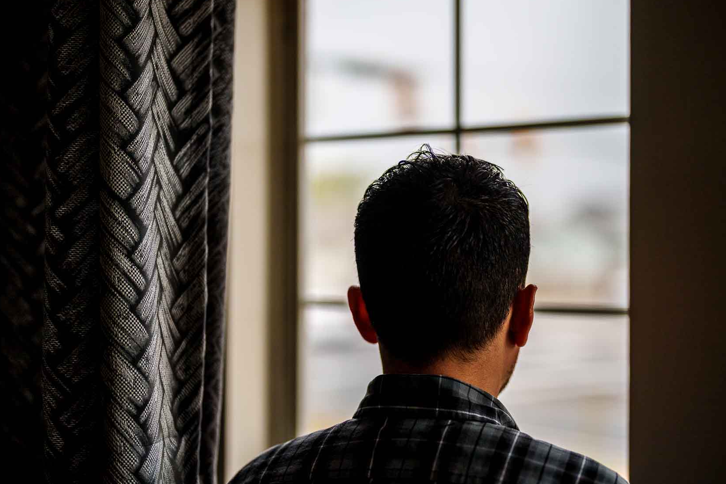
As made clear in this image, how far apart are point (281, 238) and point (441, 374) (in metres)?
0.82

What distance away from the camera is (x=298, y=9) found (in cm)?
153

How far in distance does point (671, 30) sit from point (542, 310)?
1.72 ft

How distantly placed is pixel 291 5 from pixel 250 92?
23 centimetres

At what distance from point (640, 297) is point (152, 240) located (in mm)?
778

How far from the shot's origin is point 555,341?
1.28 m

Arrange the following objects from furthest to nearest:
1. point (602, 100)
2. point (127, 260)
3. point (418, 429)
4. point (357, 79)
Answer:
1. point (357, 79)
2. point (602, 100)
3. point (127, 260)
4. point (418, 429)

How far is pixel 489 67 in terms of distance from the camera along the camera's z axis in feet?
4.45

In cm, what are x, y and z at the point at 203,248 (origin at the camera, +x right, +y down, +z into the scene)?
(-26, 1, 112)

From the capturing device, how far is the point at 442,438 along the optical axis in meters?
0.72

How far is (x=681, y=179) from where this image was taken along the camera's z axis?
1103 millimetres

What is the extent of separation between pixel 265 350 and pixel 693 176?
2.99 feet

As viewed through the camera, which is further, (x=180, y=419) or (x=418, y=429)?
(x=180, y=419)

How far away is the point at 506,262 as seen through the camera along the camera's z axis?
2.56 ft

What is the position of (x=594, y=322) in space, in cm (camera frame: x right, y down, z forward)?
(42, 15, 125)

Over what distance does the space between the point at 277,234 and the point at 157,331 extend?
20.2 inches

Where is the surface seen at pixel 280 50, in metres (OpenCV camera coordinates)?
(-0.18, -0.42, 1.54)

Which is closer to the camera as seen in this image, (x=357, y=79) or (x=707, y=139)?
(x=707, y=139)

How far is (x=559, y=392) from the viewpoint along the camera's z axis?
1.29 metres

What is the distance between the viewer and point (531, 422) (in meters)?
1.33

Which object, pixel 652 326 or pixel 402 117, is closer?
pixel 652 326

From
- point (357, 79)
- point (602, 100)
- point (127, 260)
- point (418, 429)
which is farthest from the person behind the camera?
point (357, 79)

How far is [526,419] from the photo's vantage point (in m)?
1.33
